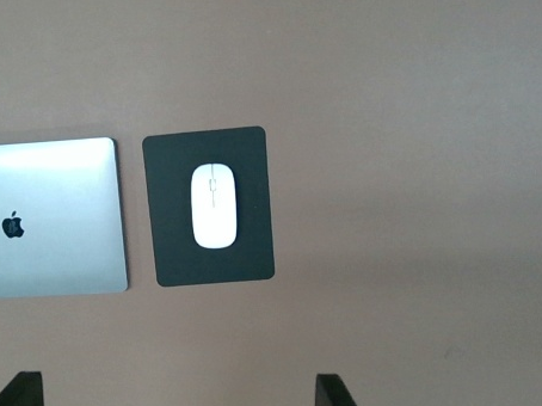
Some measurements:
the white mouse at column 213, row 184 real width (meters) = 0.059
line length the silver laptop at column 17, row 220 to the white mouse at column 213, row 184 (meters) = 0.271
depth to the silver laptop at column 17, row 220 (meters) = 0.630
